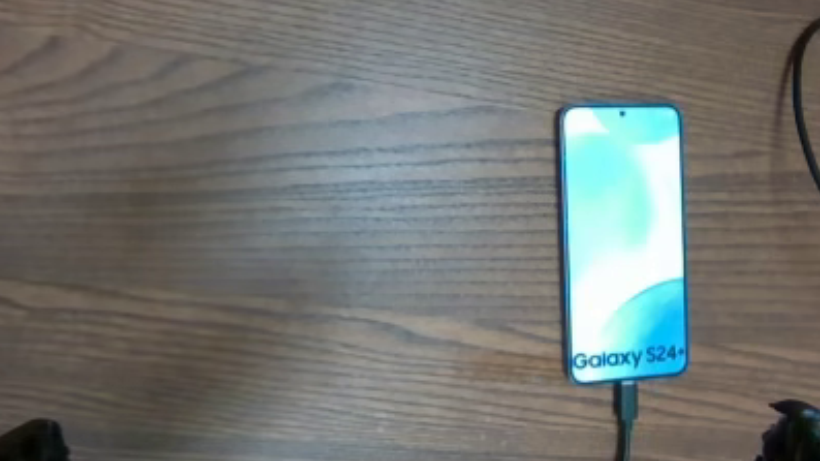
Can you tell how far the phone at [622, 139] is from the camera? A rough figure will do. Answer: around 38 cm
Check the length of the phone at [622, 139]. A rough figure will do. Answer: around 16 cm
